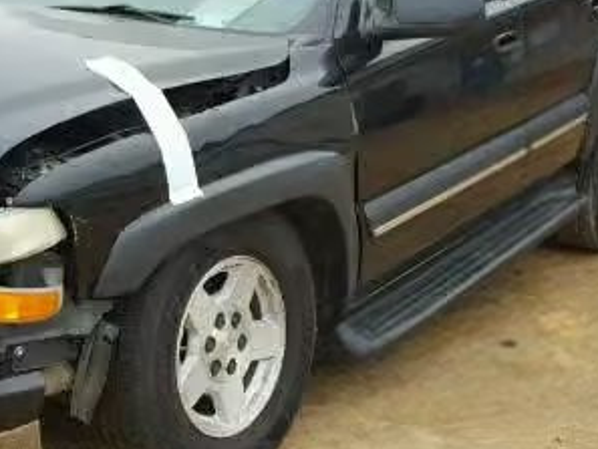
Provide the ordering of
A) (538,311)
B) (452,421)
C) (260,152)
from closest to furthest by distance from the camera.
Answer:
(260,152) < (452,421) < (538,311)

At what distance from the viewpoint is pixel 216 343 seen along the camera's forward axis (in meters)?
3.56

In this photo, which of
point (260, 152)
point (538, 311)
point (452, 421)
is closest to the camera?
point (260, 152)

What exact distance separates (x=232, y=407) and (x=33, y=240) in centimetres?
97

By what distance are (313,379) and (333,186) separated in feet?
3.16

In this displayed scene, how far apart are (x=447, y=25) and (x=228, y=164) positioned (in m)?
0.88

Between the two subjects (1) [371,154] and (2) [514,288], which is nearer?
(1) [371,154]

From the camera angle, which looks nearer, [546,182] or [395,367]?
[395,367]

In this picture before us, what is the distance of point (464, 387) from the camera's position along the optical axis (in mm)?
4487

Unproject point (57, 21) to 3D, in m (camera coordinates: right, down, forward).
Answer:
(-0.73, -0.62, 3.79)

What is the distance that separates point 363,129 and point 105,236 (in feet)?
3.73

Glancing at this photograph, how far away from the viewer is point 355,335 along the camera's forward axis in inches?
159

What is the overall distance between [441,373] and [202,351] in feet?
4.41

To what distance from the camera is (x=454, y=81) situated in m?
4.39

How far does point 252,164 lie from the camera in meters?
3.47

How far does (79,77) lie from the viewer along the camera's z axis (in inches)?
124

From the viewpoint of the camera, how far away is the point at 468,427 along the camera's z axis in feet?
13.7

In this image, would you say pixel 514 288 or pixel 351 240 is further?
pixel 514 288

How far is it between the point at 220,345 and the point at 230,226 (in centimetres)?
35

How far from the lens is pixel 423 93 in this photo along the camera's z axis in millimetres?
4219

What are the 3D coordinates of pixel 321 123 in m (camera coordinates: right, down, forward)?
(0.06, -0.30, 3.73)

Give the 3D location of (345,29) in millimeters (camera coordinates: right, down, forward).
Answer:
(142, -598, 3873)

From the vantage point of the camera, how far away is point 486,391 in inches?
176
